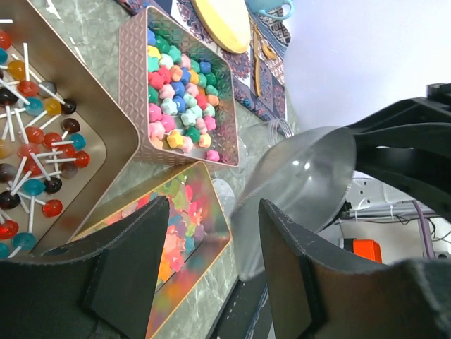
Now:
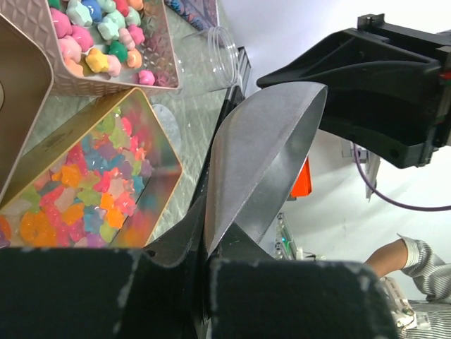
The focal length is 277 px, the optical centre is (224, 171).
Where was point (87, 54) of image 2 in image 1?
[168, 134]
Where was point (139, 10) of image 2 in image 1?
[215, 106]
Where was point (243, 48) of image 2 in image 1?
hidden
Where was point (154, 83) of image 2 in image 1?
[218, 161]
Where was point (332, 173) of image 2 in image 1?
hidden
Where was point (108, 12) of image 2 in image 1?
[190, 106]
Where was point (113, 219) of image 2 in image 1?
[162, 271]
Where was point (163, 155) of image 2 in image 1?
[217, 222]
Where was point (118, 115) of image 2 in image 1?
[183, 182]
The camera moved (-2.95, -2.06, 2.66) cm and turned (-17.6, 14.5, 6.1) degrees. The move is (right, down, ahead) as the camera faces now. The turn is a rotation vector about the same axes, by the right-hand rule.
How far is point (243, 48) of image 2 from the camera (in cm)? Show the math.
Same point in image 1: hidden, so can't triangulate
Depth by eye: about 83.8 cm
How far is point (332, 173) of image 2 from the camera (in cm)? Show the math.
Same point in image 1: hidden, so can't triangulate
Depth by eye: about 127.6 cm
